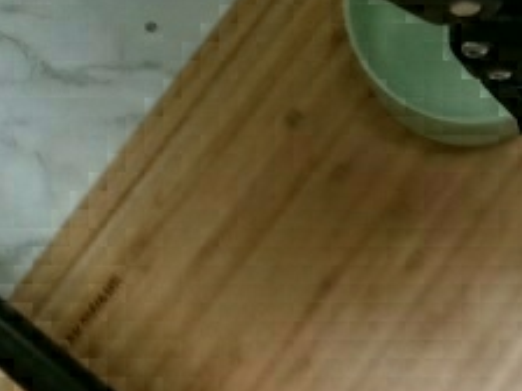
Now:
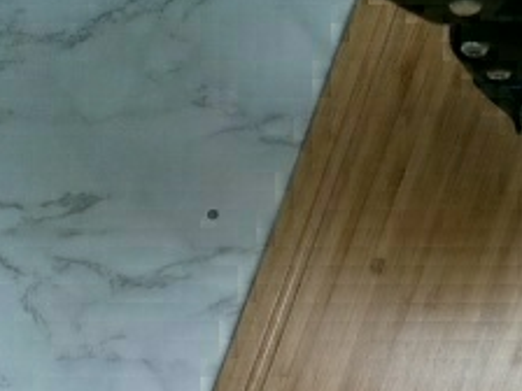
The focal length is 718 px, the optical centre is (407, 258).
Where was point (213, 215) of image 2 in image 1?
[151, 27]
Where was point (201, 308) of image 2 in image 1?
[109, 118]
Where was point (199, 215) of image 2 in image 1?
[138, 24]
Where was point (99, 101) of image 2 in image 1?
out of view
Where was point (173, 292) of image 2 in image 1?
[88, 93]
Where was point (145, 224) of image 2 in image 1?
[84, 18]
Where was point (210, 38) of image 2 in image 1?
out of view
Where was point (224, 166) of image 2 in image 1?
out of view
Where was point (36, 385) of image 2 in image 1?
out of view
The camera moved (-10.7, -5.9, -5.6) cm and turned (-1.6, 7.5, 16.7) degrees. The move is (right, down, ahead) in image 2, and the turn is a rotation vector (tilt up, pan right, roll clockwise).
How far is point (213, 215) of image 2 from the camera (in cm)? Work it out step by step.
Same point in image 1: (151, 27)
Lens distortion: small
Without the rotation = (151, 27) rotated by (1.6, -7.5, -16.7) degrees = (-27, 93)
Parallax in x = -27 - 213 = -240 px
Pixels from centre = -27 - 407 = -434 px
Depth = (focal length * move right - pixels from centre * move ahead) / parallax = (718 * (-10.7) - (-434) * (-5.6)) / (-240) = (-7682.6 - 2430.4) / (-240) = -10113 / (-240) = 42.1 cm
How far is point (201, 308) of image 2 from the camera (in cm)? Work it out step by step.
Same point in image 1: (109, 118)
Lens distortion: small
Without the rotation = (109, 118) rotated by (1.6, -7.5, -16.7) degrees = (-42, 200)
Parallax in x = -42 - 201 = -243 px
Pixels from centre = -42 - 407 = -449 px
Depth = (focal length * move right - pixels from centre * move ahead) / parallax = (718 * (-10.7) - (-449) * (-5.6)) / (-243) = (-7682.6 - 2514.4) / (-243) = -10197 / (-243) = 42.0 cm
